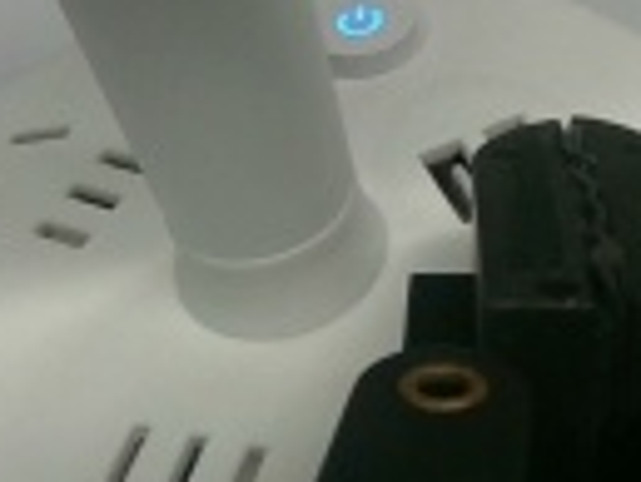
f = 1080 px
1. what is distance of the point at column 295, row 176 to the camera
A: 6.7 inches
B: 4.2 inches
B
2. What's the z-distance of the point at column 181, row 395 from the camera?
A: 4.6 inches
B: 2.2 inches
C: 9.4 inches
A
3. Guess how far the point at column 285, row 131 is from the lens.
A: 2.4 inches
B: 4.1 inches
B
4. From where this photo was taken, how far away is the point at column 186, row 86?
A: 1.5 inches
B: 3.8 inches
C: 2.4 inches
B
